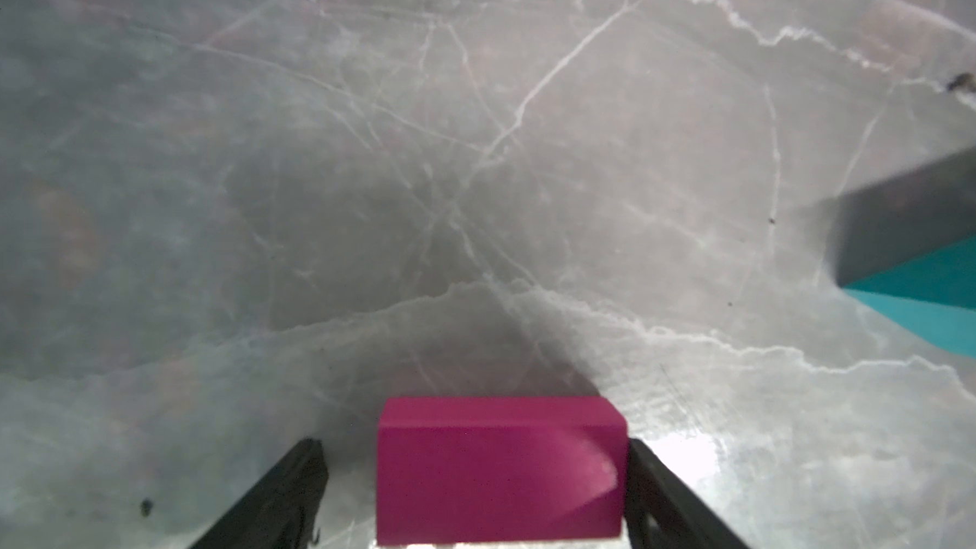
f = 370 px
tool tip to the magenta block at pixel x=498, y=470: 13 mm
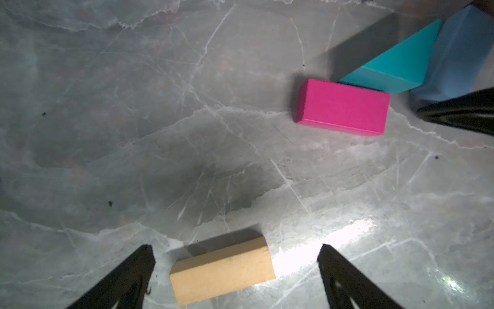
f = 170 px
tool tip to the tan block at pixel x=221, y=272: 47 mm
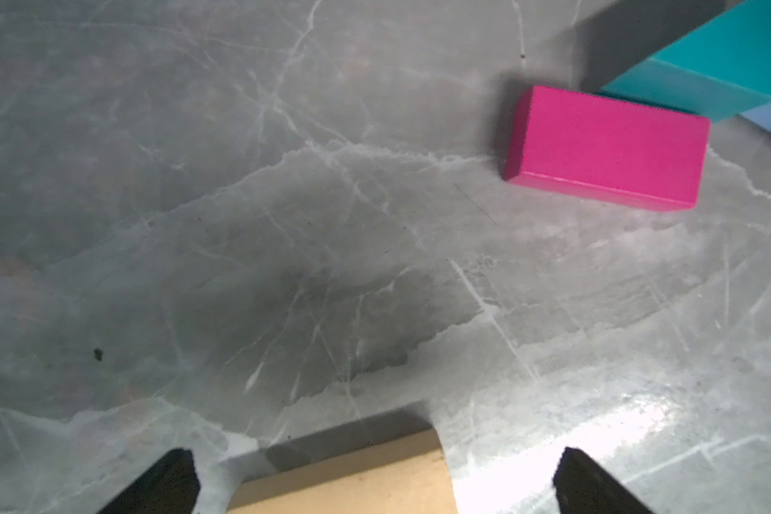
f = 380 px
tool tip to the tan block at pixel x=346, y=509: 46 mm
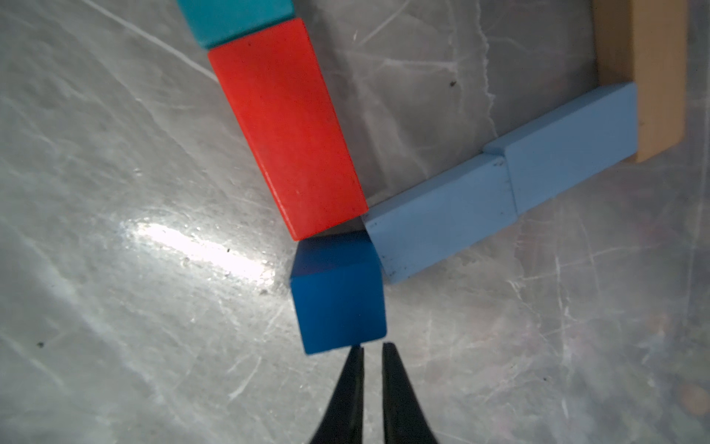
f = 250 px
tool tip to the tan block at pixel x=653, y=76: 154 mm
